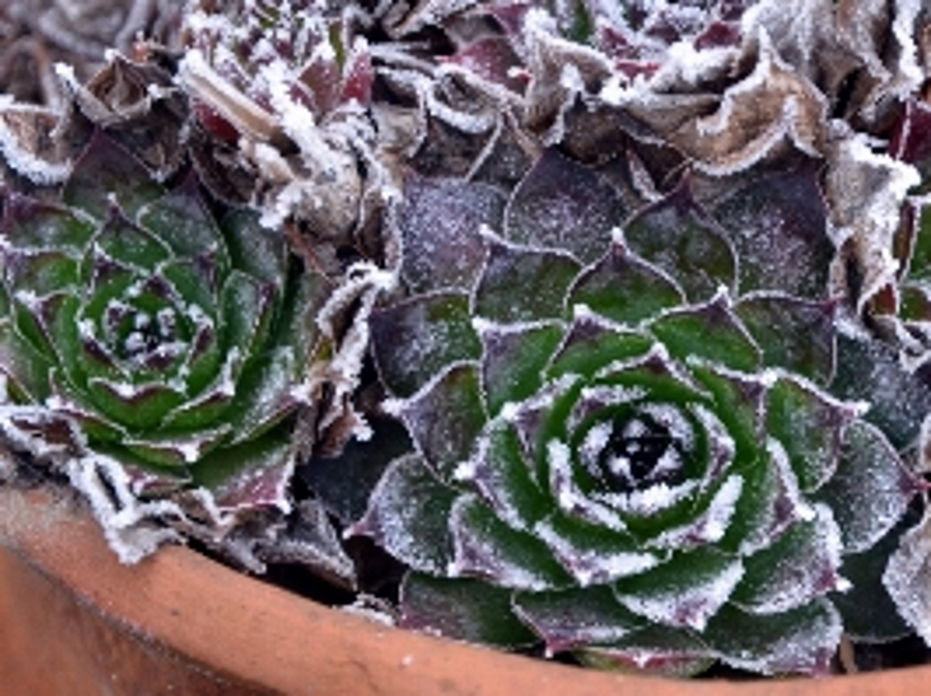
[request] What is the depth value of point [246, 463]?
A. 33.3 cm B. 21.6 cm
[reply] A
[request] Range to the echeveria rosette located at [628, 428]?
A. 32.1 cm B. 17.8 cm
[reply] A
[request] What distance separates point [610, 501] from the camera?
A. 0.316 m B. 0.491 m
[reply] A
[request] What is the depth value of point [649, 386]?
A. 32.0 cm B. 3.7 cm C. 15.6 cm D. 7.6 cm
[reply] A
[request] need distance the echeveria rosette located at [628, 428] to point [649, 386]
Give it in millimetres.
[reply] 6 mm
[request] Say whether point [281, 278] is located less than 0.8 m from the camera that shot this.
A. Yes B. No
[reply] A
